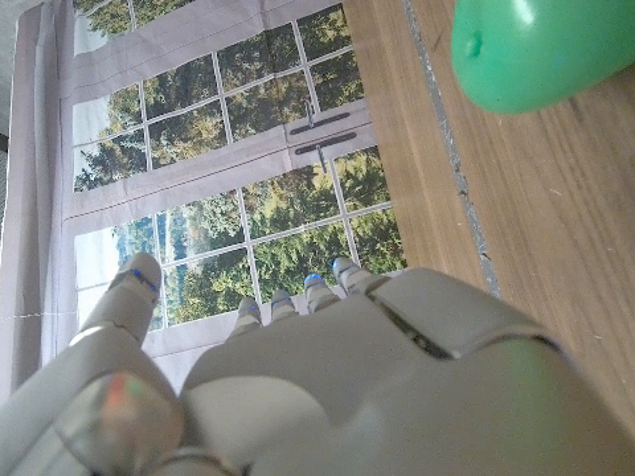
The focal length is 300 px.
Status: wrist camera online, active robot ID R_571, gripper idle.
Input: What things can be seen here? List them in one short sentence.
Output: A grey robot hand, a smooth green object, a wood-grain surface, and a printed picture of windows with trees behind them.
Input: In three-dimensional space, how far apart are the spot at 544,48 and the point at 244,266? Answer in cm.
Output: 51.9 centimeters
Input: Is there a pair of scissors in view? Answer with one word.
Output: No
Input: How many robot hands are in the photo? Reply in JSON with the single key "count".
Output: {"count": 1}
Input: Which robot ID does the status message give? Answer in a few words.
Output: R_571
